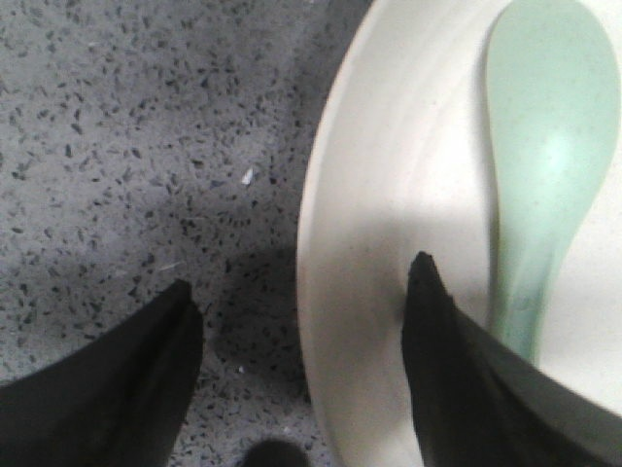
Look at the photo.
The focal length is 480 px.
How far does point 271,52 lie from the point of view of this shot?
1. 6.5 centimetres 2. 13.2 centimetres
2. 13.2 centimetres
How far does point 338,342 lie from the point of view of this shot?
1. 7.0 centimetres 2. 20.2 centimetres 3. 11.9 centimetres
3. 11.9 centimetres
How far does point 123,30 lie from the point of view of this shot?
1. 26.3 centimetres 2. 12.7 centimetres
2. 12.7 centimetres
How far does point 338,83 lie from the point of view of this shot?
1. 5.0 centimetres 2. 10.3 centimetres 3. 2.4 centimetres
2. 10.3 centimetres
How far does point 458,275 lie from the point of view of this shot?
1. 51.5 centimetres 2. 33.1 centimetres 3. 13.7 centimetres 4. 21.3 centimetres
3. 13.7 centimetres
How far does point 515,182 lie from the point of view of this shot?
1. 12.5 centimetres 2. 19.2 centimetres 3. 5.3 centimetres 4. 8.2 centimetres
1. 12.5 centimetres
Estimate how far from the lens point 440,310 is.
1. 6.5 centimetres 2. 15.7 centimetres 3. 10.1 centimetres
3. 10.1 centimetres
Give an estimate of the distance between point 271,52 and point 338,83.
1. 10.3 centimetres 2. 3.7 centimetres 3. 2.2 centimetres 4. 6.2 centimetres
2. 3.7 centimetres
